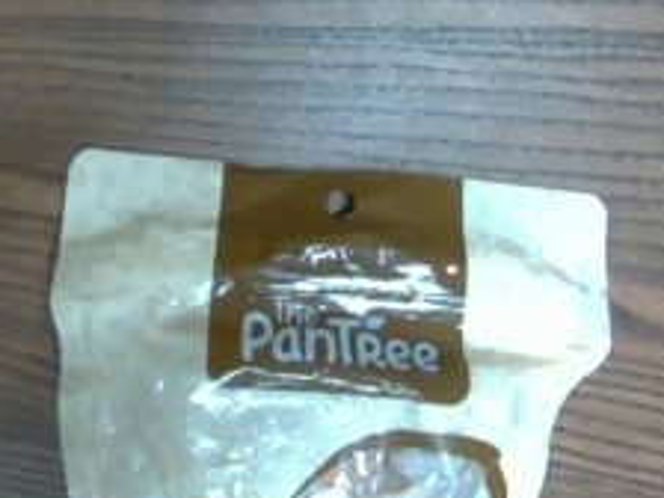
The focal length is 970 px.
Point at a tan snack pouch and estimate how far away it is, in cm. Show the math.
Location: (339, 324)
Opposite edges: (63, 429), (549, 429)
Span in pixels = 549 - 63 = 486 px
True span: about 13.9 cm
Depth = focal length * true span / span in pixels = 970 * 13.9 / 486 = 27.7 cm
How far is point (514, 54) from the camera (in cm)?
27.7
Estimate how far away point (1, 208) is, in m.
0.277
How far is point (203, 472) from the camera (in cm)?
26.2
